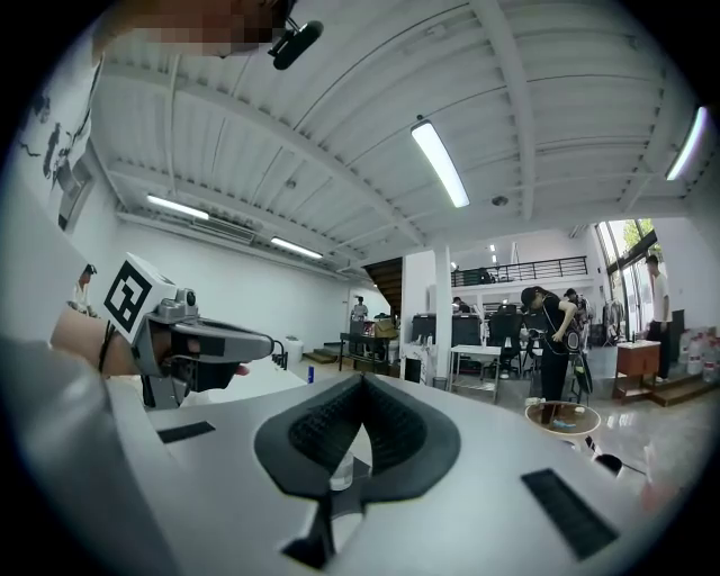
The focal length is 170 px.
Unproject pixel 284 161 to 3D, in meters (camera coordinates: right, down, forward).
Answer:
(-1.042, -1.687, 1.821)

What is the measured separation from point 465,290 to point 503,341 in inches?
252.16

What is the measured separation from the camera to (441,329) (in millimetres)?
2931

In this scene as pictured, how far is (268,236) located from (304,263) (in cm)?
144.1

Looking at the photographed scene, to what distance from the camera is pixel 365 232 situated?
361.1 centimetres

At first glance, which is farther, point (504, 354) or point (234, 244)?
point (234, 244)

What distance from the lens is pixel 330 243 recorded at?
12.944 feet

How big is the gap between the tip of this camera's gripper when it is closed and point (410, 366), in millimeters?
2985

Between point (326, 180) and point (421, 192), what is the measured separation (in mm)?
1422

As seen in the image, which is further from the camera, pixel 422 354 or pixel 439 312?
pixel 439 312

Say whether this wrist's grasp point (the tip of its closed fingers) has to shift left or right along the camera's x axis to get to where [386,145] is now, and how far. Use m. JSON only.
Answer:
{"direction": "right", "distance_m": 0.273}

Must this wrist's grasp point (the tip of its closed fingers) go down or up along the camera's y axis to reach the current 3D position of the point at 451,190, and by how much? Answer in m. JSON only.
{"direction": "up", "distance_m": 1.244}

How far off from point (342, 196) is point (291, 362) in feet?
13.62

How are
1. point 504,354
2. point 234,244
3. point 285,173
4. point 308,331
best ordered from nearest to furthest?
point 285,173
point 504,354
point 234,244
point 308,331

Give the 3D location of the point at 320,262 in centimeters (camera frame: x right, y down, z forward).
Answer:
(-139.6, -86.9, 538.4)

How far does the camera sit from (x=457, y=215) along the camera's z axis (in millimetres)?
2741

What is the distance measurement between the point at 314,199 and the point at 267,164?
36.76 inches

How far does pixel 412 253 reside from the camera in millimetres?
3818

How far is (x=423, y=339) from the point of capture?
10.047 ft

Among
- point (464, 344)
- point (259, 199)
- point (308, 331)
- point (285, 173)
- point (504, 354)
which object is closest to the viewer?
point (285, 173)

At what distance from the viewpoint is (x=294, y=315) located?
4920 mm

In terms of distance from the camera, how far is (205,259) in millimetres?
3221

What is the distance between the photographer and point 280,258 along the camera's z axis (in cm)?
441.6

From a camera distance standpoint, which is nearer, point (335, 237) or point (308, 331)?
point (335, 237)

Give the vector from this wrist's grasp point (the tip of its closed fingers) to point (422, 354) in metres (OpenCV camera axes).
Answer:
(0.957, 0.999, 2.468)

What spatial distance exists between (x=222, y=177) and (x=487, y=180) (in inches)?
154.85

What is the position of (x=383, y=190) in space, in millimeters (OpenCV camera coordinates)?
(299, -1504, 2378)
